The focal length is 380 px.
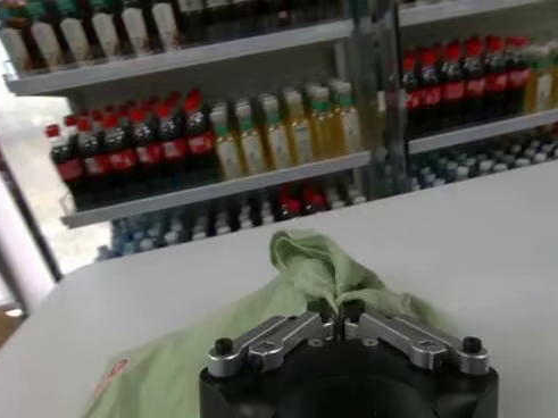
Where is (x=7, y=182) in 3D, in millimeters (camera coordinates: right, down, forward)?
(-651, -63, 959)

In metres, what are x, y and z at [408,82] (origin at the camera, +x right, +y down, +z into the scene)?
(0.375, -0.365, 1.056)

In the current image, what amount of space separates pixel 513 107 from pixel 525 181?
0.73m

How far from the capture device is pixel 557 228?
0.42 meters

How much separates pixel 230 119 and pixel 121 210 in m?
0.40

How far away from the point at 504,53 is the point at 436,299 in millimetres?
1038

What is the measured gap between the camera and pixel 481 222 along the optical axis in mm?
464

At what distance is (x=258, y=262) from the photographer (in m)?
0.49

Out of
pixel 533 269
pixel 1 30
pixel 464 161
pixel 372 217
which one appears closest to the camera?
pixel 533 269

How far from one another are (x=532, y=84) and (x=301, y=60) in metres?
0.76

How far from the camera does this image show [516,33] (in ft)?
4.47

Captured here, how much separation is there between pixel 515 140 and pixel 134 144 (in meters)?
1.32

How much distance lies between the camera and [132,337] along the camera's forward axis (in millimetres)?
404

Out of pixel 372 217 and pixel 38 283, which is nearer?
pixel 372 217

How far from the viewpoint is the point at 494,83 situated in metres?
1.07

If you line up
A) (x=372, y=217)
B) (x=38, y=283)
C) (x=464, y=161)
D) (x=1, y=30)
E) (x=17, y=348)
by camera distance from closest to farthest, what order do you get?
(x=17, y=348) → (x=372, y=217) → (x=1, y=30) → (x=464, y=161) → (x=38, y=283)

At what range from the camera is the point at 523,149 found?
4.147ft

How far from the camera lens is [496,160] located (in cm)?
125.8

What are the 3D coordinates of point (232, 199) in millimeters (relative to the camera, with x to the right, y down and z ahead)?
(-163, -34, 1364)

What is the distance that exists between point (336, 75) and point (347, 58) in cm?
7.0

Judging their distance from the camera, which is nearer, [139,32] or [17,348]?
[17,348]

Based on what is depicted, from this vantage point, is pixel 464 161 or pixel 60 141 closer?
pixel 60 141

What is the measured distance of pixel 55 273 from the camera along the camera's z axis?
103.5 cm
